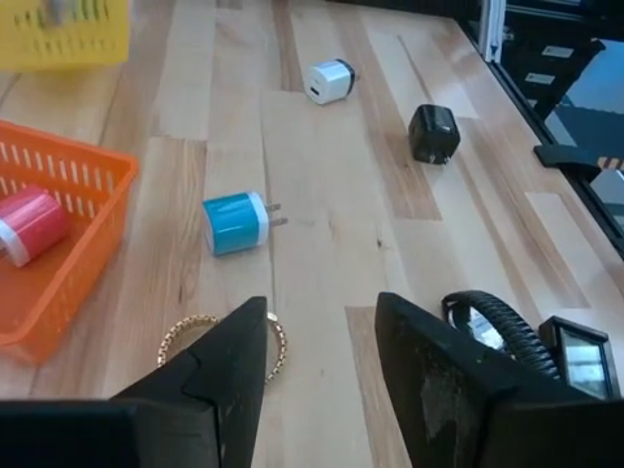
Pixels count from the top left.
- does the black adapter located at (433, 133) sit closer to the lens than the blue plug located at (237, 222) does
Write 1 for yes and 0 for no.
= 0
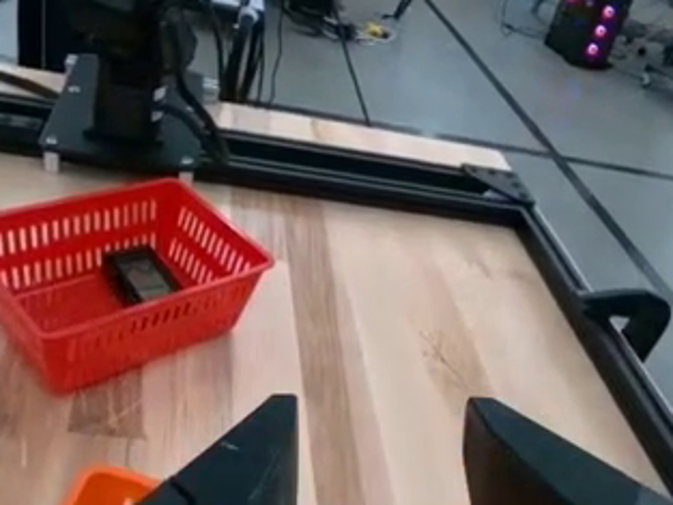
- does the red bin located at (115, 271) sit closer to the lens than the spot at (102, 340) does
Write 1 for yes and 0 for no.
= 0
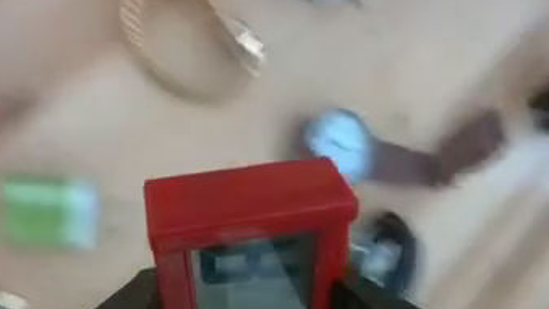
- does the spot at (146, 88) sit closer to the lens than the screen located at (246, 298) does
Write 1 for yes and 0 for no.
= 0
